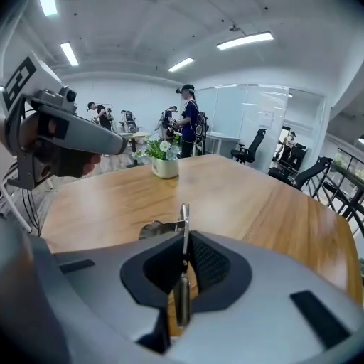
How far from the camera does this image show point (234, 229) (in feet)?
0.769

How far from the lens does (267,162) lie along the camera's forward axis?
2255 millimetres

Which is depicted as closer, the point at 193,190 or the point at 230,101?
the point at 193,190

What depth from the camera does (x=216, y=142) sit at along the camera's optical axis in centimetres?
316.5

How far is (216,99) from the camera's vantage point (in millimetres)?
2870

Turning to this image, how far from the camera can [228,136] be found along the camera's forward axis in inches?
97.88

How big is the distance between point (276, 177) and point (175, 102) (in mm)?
4978

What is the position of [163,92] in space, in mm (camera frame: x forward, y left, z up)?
(3824, 883, 3885)

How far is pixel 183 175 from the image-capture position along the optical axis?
468 mm

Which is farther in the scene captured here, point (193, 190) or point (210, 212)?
point (193, 190)

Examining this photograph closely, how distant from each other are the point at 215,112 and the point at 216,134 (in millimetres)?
1132

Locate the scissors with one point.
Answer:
(183, 216)

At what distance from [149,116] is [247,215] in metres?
4.947

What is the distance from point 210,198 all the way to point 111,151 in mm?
301

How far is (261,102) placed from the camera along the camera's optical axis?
189.8 centimetres

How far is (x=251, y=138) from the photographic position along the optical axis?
7.948 ft

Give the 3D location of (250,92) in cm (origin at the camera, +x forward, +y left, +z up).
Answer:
(200.6, -180.8, 240.6)
